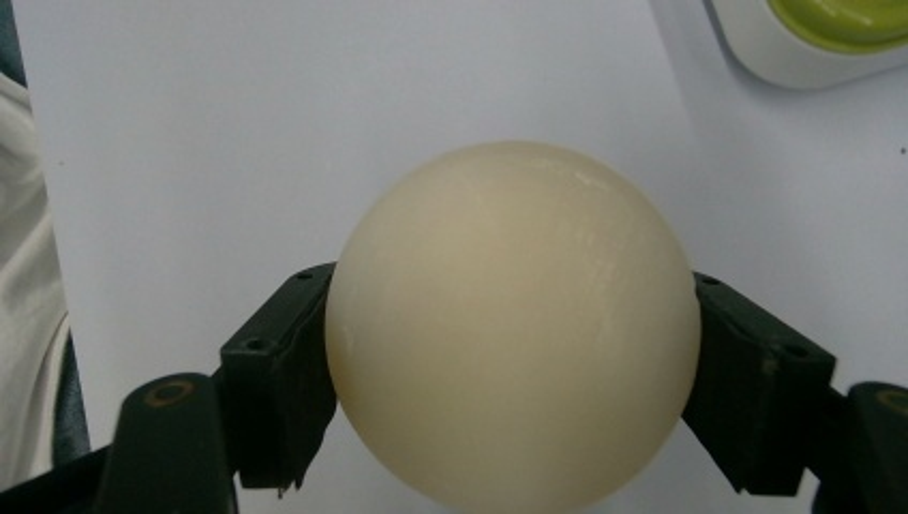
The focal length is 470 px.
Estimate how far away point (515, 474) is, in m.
0.072
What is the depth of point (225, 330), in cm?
14.4
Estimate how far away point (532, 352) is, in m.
0.070
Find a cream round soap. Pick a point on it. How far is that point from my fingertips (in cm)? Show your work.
Where the fingertips would meet: at (489, 292), depth ≈ 11.2 cm
Cream round soap: at (512, 318), depth ≈ 7.0 cm
Ahead = object depth − fingertip depth = 7.0 − 11.2 = -4.2 cm
Right of the fingertips ≈ 0.0 cm
Down from the fingertips ≈ 0.1 cm
Straight-line distance = √(ahead² + right² + down²) = √((-4.2)² + 0.0² + 0.1²) = 4.2 cm
